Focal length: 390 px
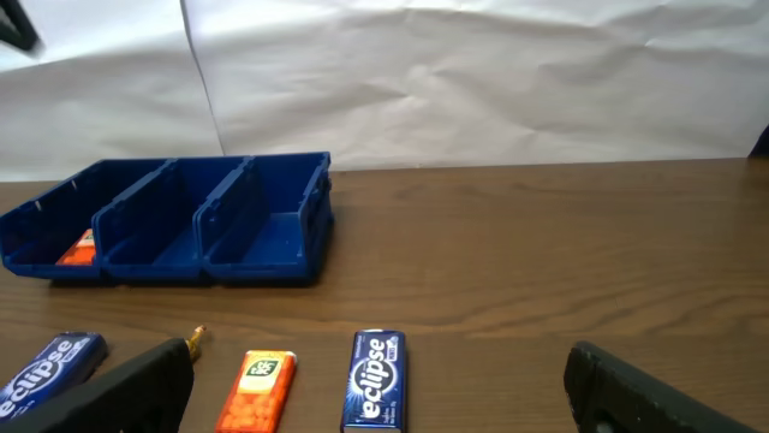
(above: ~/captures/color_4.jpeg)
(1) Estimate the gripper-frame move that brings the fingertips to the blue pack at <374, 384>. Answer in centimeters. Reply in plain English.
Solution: 0.7 centimeters to the left, 14.2 centimeters down and 10.2 centimeters forward, gripper frame.
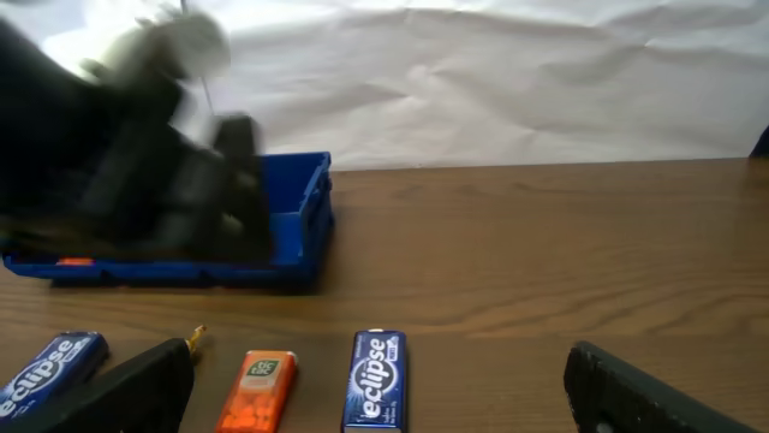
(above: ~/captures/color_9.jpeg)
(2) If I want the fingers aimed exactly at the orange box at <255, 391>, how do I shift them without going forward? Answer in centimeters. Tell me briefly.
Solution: 8.8 centimeters to the left and 15.3 centimeters down, roughly.
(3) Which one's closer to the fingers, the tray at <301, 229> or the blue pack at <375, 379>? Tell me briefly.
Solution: It's the blue pack.
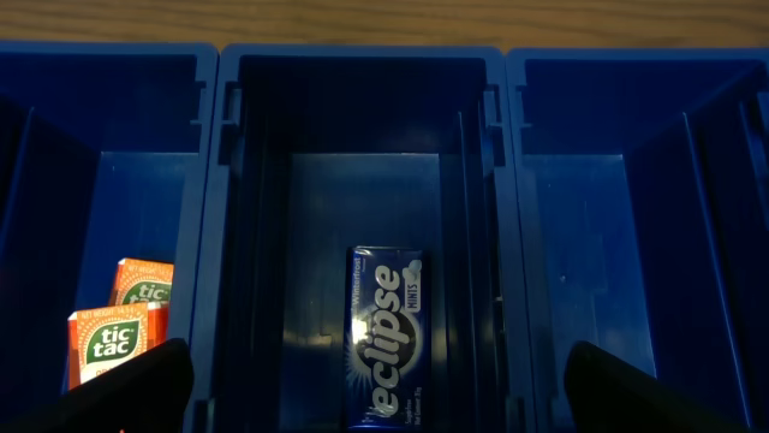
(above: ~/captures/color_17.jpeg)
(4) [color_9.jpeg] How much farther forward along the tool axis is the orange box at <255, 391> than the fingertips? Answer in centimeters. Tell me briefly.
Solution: It's 10.3 centimeters.
